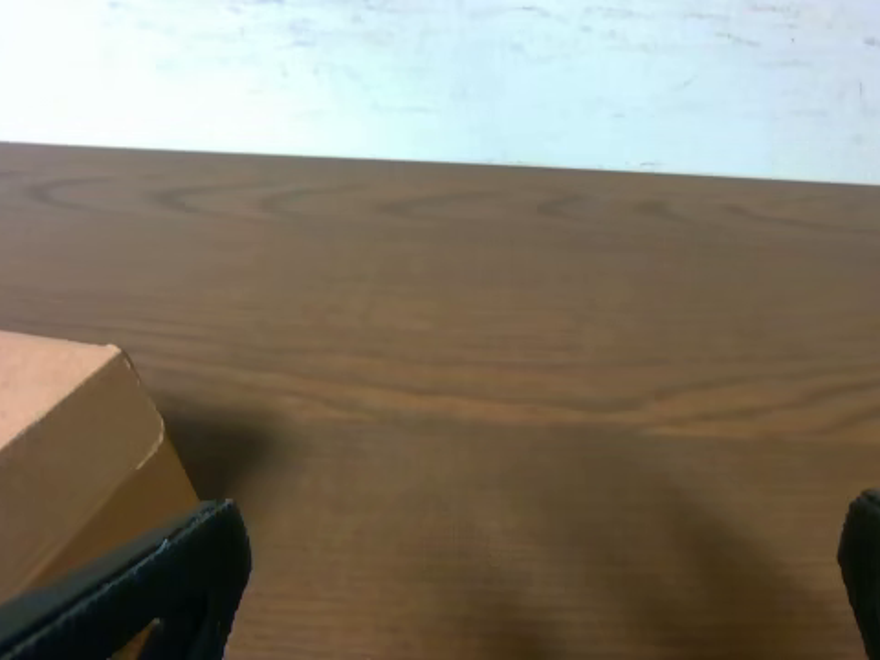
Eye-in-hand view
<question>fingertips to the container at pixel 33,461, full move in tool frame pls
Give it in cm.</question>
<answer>Go 14.1 cm to the left, 3.2 cm down and 6.3 cm forward.</answer>
